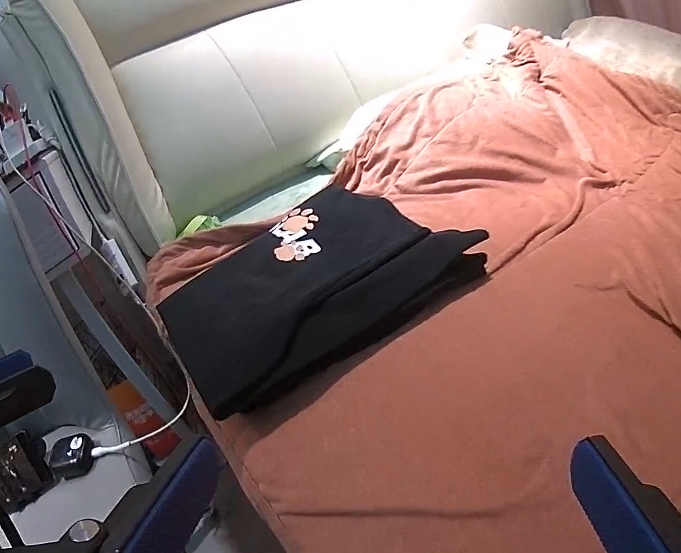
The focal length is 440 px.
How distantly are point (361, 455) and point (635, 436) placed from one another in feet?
0.722

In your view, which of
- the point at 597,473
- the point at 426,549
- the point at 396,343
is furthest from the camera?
the point at 396,343

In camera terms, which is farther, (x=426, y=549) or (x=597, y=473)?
(x=426, y=549)

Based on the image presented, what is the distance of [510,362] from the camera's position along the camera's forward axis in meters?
0.373

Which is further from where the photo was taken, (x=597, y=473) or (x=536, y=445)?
(x=536, y=445)

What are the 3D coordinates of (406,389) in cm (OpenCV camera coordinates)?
(5.7, 9.9, 38.3)

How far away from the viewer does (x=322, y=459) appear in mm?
348

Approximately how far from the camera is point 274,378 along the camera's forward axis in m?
0.410

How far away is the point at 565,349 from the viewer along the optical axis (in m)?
0.367

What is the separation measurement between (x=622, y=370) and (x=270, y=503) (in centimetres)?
31.9

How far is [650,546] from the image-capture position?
59mm

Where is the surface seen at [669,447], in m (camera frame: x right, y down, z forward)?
(0.246, 0.125, 0.255)

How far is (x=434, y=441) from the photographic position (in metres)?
0.332

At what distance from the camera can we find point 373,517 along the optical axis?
0.293m

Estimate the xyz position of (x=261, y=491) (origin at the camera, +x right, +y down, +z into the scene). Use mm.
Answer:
(-70, 175, 338)

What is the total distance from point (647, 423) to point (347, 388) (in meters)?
0.264

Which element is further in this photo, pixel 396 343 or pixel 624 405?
pixel 396 343

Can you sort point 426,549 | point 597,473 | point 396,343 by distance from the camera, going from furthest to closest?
point 396,343, point 426,549, point 597,473

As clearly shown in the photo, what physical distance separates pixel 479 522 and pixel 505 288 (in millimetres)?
261

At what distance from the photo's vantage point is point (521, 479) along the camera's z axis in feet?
0.925

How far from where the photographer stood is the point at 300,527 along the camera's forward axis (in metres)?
0.301

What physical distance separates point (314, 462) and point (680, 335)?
35.5 centimetres

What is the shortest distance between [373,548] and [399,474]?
6.3 centimetres
